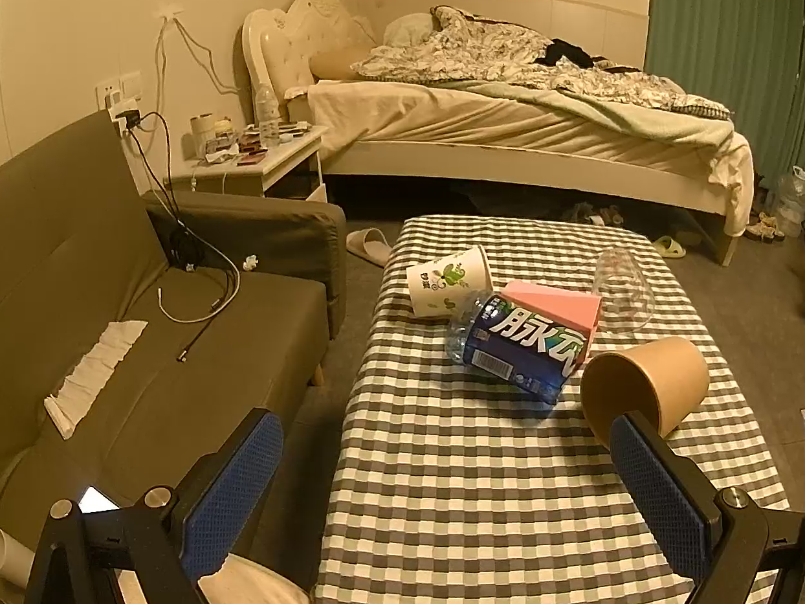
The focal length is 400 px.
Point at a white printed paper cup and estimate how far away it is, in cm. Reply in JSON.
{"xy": [436, 284], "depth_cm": 38.8}
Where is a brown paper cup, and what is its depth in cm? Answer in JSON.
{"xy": [659, 380], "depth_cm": 25.2}
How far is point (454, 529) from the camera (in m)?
0.24
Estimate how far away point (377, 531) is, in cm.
24.0
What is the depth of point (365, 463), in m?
0.28
